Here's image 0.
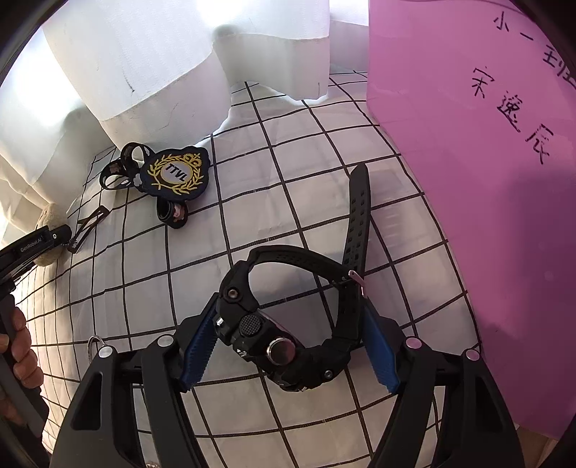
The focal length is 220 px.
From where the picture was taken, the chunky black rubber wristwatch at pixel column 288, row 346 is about 84 millimetres away.
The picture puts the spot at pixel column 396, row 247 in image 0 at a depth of 135 millimetres.
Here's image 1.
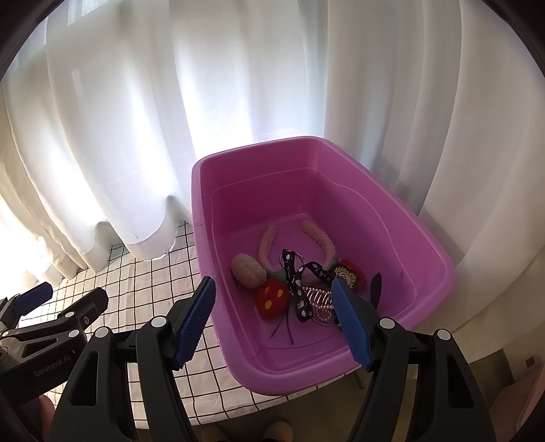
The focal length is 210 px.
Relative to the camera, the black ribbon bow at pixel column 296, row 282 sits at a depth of 331 millimetres.
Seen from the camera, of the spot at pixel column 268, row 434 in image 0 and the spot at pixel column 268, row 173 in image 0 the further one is the spot at pixel column 268, row 173 in image 0.
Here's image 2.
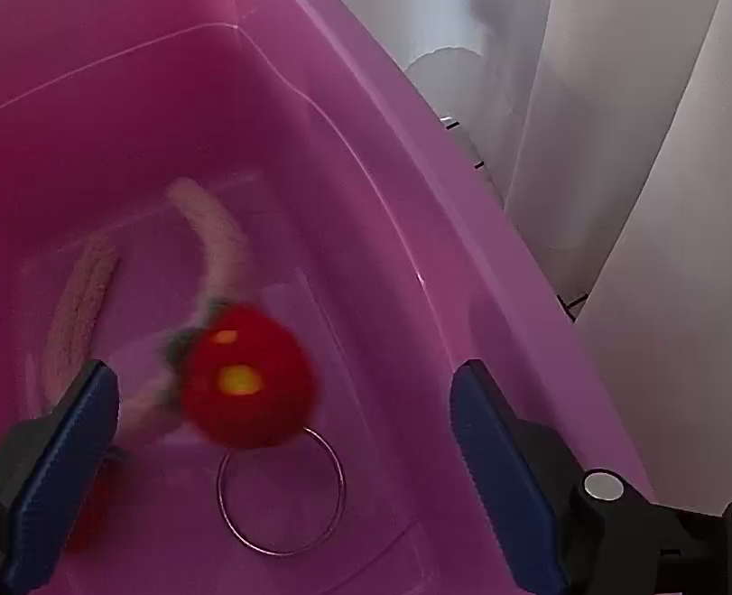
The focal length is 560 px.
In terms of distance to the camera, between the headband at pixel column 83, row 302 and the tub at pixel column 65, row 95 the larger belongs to the headband.
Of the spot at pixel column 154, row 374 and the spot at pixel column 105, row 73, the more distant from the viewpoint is the spot at pixel column 154, row 374.
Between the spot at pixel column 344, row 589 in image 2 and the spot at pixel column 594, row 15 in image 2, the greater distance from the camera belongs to the spot at pixel column 344, row 589 in image 2.
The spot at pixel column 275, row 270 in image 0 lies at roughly 136 millimetres from the camera.
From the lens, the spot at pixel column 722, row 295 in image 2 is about 138 millimetres away.
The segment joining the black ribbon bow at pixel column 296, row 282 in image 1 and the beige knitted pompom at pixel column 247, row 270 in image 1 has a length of 81 millimetres.
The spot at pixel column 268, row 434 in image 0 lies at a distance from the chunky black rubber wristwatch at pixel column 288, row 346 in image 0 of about 77 millimetres.
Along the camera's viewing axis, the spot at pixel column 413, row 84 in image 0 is 93 millimetres out.
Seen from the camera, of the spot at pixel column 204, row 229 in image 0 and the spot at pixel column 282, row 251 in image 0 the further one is the spot at pixel column 204, row 229 in image 0.
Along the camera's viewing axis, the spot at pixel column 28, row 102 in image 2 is 260 millimetres out.
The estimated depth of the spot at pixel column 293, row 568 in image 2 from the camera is 270 millimetres.
